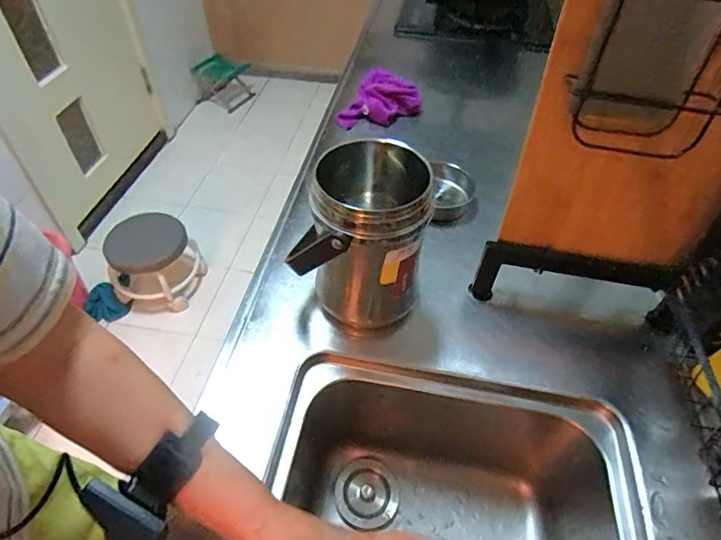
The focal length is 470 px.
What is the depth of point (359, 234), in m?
0.50
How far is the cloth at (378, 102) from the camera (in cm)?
96.7
